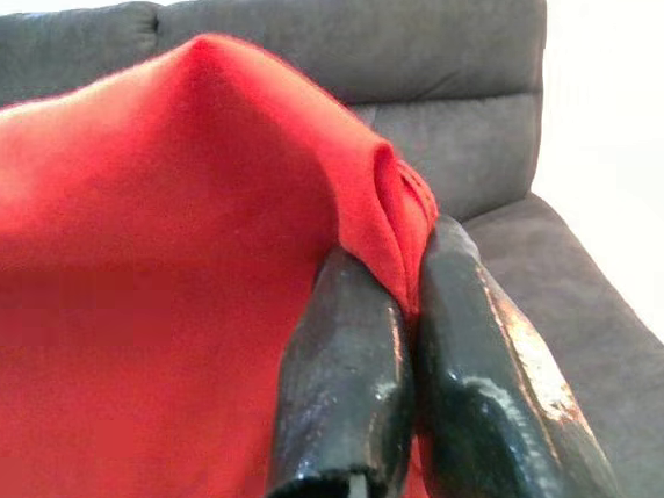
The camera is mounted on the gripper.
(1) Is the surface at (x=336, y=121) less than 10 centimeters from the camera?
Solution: Yes.
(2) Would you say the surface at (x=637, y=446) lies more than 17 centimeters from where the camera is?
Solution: Yes.
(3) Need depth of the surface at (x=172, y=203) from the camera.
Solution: About 8.3 centimeters.
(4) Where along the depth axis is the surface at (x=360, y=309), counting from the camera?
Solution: About 6.1 centimeters.
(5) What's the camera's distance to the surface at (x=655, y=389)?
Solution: About 43.6 centimeters.
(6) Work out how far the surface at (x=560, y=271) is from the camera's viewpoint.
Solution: About 61.2 centimeters.
